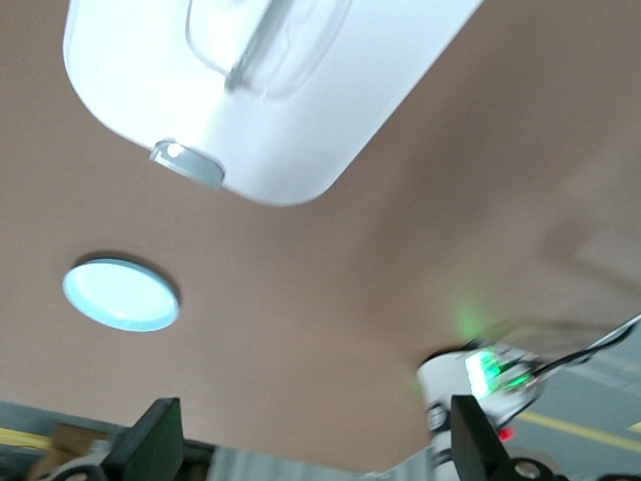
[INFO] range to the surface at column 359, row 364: 93 centimetres
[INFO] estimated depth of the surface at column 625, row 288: 71 centimetres
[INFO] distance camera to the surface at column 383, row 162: 58 centimetres
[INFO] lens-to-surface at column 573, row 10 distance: 44 centimetres
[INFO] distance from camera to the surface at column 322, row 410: 109 centimetres
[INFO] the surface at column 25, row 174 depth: 64 centimetres
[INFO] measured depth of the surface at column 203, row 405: 111 centimetres
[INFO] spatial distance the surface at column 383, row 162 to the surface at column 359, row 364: 50 centimetres
